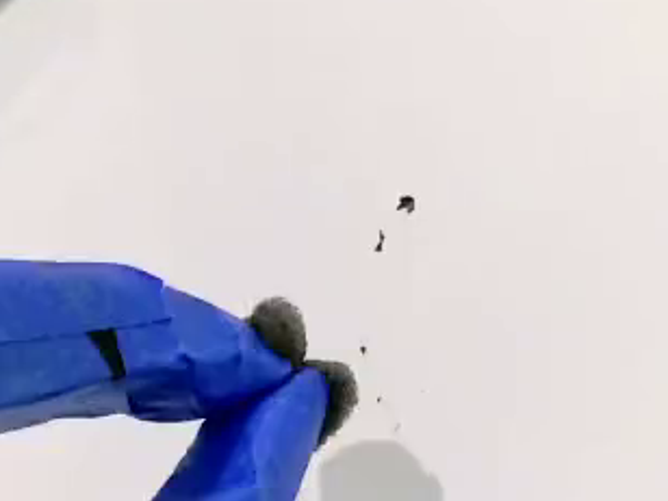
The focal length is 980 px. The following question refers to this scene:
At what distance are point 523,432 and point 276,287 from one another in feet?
0.192

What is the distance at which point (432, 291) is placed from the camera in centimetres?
16.5

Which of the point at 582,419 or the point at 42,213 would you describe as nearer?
the point at 582,419

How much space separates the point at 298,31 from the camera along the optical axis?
0.210 metres

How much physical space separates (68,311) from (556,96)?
10.1 centimetres

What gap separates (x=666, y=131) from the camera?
5.98 inches

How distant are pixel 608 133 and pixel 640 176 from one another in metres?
0.010

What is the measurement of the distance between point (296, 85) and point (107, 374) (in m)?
0.118

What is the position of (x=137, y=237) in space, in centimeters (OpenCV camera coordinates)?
(-4.2, -0.3, 21.1)

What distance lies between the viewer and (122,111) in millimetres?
231

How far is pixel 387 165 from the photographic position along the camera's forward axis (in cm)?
18.2

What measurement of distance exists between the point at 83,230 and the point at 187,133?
32mm

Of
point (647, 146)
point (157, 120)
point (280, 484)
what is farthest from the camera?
point (157, 120)

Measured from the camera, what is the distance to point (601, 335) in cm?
14.5

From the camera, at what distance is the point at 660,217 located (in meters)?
0.147

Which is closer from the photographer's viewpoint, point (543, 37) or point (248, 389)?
point (248, 389)

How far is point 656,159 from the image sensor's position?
0.151 metres

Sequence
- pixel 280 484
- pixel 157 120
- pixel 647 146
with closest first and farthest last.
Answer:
pixel 280 484, pixel 647 146, pixel 157 120

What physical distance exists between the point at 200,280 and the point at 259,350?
0.076 m

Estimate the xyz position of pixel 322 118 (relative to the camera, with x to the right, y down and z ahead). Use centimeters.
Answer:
(-0.2, -2.6, 19.6)

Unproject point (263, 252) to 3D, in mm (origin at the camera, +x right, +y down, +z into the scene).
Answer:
(-14, 0, 190)

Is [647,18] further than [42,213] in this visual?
No

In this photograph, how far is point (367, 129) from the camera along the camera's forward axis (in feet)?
0.617
